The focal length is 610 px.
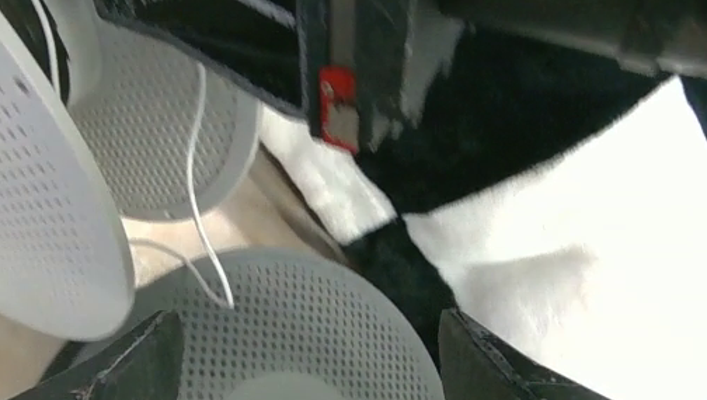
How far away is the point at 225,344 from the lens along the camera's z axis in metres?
0.247

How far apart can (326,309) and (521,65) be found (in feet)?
0.444

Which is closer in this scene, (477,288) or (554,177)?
(554,177)

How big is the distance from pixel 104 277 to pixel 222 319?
0.104 m

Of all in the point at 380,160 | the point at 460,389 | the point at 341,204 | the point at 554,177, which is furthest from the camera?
the point at 341,204

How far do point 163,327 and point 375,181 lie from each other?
0.186m

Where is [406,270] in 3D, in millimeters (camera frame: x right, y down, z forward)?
(27, 38, 323)

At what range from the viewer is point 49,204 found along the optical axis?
137 millimetres

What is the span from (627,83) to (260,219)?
198 millimetres

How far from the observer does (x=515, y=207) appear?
0.274m

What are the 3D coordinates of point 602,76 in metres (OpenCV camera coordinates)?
(0.102, -0.050, 0.261)

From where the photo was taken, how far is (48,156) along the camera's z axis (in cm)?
12.3

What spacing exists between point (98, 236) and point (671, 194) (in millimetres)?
236

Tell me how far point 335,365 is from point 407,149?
104 mm

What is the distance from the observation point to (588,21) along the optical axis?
0.104m

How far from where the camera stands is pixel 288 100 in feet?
0.466

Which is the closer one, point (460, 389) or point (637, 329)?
point (460, 389)

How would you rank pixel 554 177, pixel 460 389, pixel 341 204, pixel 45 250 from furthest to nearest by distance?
pixel 341 204
pixel 554 177
pixel 45 250
pixel 460 389

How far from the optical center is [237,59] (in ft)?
0.497

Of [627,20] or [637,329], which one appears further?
[637,329]

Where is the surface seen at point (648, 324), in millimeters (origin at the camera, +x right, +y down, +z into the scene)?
(130, 56, 274)

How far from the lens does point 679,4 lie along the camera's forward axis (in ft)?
0.312

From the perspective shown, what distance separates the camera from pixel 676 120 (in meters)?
0.273
